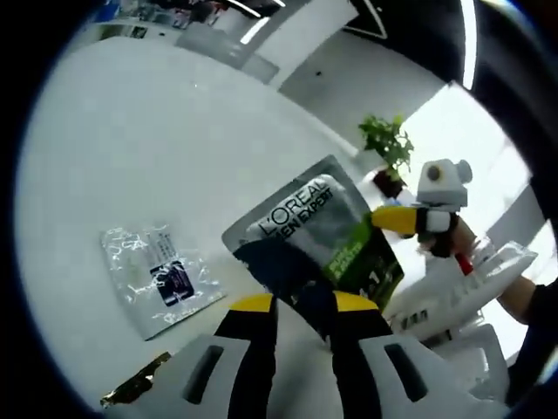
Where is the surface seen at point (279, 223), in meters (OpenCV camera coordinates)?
(-0.011, 0.006, 0.114)

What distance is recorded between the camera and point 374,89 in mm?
1959

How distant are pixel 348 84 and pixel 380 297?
2.86 metres

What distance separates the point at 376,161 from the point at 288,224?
2.863 ft

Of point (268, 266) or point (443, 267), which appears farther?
point (443, 267)

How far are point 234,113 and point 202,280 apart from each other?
29.2 cm

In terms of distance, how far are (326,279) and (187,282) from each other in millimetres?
90

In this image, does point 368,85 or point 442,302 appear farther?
point 368,85

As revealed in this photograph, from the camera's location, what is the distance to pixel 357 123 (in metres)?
2.19

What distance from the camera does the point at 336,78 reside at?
2184mm

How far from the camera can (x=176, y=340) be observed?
0.06 meters

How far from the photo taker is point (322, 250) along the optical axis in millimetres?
125

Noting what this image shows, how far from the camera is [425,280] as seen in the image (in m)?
0.16

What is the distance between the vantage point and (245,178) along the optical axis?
0.19 metres

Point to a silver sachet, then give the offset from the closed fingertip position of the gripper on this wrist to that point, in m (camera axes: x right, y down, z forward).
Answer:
[157,279], offset (-0.074, -0.015, -0.049)

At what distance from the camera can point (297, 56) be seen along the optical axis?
6.104 ft

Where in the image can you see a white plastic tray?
(462, 288)

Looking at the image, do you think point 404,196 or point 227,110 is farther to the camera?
point 404,196

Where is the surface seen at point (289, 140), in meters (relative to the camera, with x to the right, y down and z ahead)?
(-0.016, -0.161, 0.381)

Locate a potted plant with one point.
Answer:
(388, 143)

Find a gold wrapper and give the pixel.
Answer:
[136, 389]

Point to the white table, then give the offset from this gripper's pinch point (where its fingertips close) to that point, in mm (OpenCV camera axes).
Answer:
[147, 148], offset (-131, -109, -8)
